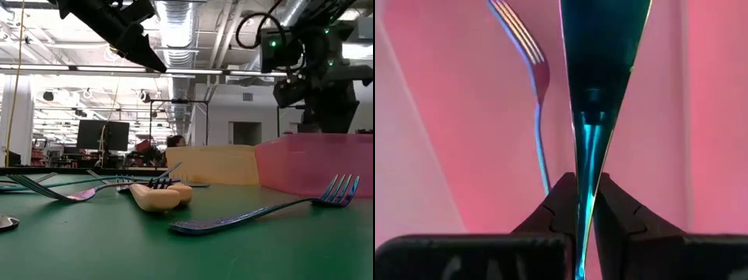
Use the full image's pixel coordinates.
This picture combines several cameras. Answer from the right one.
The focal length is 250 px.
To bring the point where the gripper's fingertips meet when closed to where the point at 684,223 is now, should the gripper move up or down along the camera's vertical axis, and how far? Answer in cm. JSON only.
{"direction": "down", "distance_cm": 3.6}

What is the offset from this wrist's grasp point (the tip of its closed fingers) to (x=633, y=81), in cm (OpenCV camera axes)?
(3.0, -5.1, 3.1)

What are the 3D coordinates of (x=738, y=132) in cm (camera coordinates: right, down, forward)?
(10.0, -0.5, 14.1)

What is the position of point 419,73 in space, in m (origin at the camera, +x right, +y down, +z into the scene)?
(-0.089, -0.042, 0.158)

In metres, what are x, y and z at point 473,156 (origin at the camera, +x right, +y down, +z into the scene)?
(-0.061, 0.012, 0.175)

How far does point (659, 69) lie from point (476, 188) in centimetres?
14.5

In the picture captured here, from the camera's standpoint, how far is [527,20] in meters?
0.136

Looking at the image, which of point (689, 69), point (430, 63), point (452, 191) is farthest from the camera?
point (452, 191)

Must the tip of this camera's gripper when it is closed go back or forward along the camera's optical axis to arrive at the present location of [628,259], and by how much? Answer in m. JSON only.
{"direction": "back", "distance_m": 0.045}

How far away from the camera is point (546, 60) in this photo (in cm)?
14.3

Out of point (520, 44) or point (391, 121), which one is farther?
point (391, 121)

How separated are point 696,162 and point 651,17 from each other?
3.41 inches

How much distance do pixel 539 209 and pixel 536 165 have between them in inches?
3.89

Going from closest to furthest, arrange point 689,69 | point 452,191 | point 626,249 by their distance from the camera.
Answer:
point 626,249 < point 689,69 < point 452,191

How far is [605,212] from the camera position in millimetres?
81

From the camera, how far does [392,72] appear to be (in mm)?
160

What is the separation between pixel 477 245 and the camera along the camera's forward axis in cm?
3.5

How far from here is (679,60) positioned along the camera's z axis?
13.2cm

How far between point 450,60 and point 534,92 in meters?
0.054

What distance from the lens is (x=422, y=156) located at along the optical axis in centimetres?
18.0

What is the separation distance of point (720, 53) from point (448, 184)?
19.2 centimetres

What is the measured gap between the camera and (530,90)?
0.151 meters

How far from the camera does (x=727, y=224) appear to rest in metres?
0.163

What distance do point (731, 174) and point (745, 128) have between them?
0.029 metres

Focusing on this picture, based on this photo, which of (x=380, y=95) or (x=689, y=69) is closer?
(x=689, y=69)

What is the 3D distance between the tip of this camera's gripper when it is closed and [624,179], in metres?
0.062

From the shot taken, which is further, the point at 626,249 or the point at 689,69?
the point at 689,69
